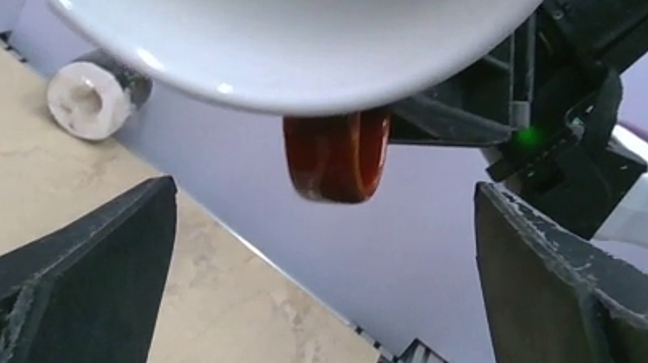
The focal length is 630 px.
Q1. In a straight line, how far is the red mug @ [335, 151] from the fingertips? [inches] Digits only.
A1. 0.9

